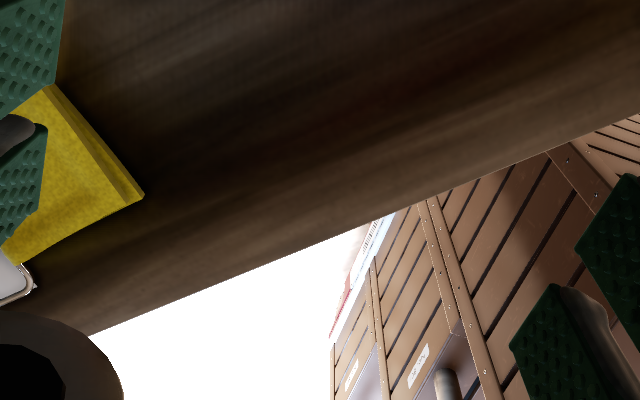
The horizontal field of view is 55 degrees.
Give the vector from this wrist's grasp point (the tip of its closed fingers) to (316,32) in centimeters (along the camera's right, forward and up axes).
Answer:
(-0.2, 19.8, 8.7)

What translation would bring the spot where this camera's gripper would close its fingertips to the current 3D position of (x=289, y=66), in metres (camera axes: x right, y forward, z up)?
(-0.017, 0.207, 0.071)

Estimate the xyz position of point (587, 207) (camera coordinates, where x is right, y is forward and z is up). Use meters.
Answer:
(0.252, 0.578, -0.007)

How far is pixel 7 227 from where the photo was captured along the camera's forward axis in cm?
11.9

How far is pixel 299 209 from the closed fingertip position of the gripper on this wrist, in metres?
0.249

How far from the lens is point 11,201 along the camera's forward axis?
11.6cm

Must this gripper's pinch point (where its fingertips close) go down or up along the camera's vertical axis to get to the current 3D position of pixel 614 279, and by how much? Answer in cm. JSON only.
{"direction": "down", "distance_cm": 1.8}

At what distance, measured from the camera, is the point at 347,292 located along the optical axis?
1394 millimetres

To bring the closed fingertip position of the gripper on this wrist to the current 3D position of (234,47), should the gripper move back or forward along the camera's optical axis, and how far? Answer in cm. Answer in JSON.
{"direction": "forward", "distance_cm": 20.3}

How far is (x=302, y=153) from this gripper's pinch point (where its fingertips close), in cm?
23.3

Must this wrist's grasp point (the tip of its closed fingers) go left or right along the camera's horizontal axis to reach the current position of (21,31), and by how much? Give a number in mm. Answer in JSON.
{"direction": "left", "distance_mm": 48}

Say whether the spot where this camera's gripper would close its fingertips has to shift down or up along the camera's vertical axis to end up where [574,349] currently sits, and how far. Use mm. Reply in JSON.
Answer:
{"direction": "down", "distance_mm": 33}

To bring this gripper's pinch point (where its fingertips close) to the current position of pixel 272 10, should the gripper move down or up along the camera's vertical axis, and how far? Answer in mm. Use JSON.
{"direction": "up", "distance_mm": 97}

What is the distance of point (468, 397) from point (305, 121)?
0.633 meters

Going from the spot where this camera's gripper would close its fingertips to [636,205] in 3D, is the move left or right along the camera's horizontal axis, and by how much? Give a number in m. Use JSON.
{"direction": "right", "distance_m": 0.061}

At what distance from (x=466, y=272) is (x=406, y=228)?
329 millimetres

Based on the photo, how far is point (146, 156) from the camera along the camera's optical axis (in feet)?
1.190

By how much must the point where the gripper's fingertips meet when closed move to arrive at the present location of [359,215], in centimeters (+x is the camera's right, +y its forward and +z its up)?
(2.4, 24.9, -1.2)

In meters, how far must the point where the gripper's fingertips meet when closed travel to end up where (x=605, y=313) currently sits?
0.068

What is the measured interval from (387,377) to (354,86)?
725mm
